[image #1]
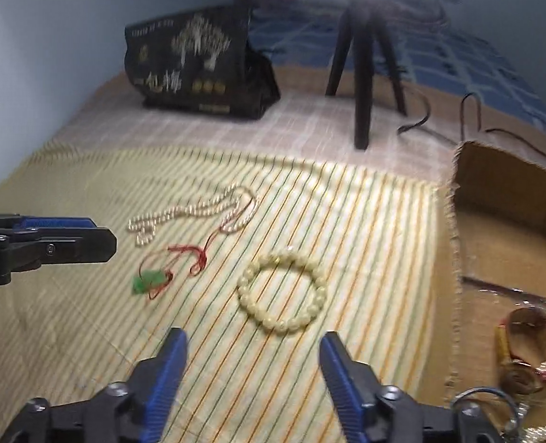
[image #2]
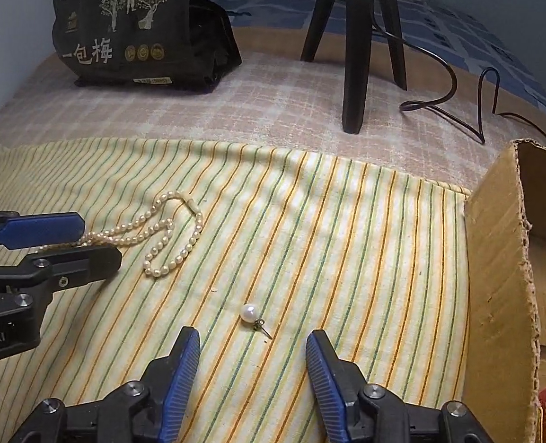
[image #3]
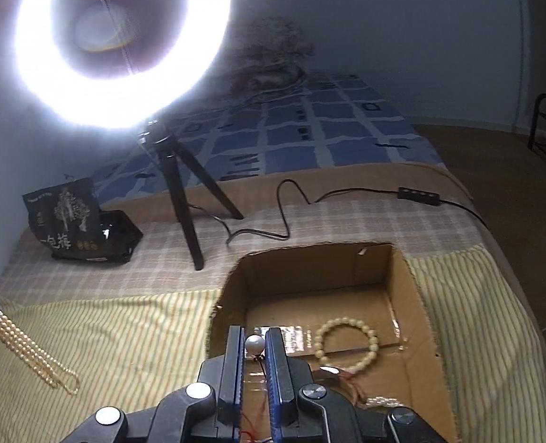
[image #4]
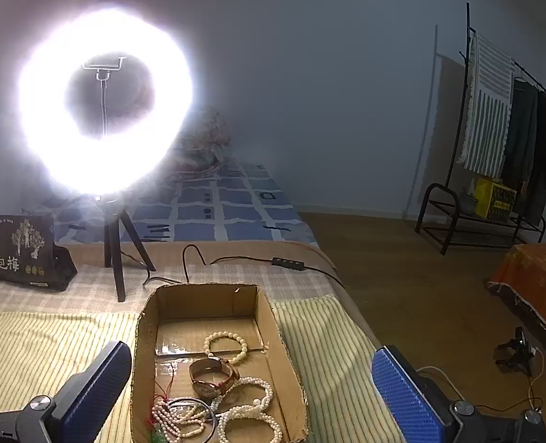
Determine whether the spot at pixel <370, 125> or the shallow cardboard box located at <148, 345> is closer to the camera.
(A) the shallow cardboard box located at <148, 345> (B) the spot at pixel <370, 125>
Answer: A
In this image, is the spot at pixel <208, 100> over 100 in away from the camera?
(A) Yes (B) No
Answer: B
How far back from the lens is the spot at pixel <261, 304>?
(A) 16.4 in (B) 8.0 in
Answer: A
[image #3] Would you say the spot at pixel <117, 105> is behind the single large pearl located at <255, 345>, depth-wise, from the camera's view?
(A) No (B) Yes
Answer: B
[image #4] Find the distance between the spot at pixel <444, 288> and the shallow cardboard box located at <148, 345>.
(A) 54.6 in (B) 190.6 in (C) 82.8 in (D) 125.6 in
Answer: A
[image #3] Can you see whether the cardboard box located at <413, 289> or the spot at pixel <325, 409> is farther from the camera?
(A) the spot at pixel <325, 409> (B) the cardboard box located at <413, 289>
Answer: B
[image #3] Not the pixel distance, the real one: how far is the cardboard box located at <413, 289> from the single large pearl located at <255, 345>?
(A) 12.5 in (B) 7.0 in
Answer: B
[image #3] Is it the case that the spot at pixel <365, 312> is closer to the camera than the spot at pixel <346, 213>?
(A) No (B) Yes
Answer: B
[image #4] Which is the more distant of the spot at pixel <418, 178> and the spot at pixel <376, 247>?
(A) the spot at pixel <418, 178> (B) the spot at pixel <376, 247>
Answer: A
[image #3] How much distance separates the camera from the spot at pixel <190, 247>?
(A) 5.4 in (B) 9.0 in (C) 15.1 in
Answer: C
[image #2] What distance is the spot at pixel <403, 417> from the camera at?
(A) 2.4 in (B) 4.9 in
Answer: A
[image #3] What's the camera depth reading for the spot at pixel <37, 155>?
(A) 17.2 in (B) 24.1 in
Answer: B
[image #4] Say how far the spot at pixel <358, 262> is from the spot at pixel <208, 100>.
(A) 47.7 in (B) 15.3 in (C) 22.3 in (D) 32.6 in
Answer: A
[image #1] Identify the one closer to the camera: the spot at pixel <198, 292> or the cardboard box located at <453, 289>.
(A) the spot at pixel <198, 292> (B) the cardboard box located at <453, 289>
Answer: B
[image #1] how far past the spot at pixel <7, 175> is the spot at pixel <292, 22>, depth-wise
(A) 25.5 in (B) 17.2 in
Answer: B
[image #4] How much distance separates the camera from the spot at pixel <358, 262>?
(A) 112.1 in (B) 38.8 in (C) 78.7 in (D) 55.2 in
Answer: D
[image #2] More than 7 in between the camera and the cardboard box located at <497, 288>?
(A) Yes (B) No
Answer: B
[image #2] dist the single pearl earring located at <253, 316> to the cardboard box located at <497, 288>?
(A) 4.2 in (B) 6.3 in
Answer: A
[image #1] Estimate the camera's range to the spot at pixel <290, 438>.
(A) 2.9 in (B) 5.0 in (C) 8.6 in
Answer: B
